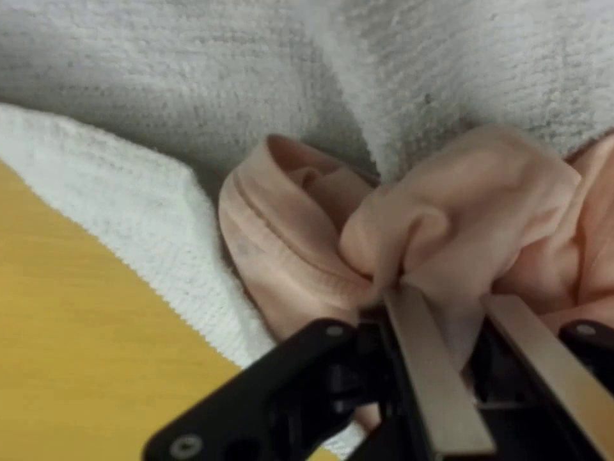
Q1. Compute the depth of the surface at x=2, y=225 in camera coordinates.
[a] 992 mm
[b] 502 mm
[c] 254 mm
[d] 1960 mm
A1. [c]

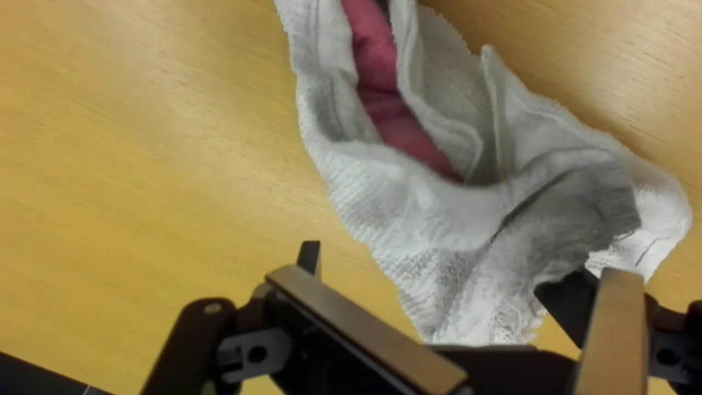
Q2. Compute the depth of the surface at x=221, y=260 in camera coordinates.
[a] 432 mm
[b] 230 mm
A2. [a]

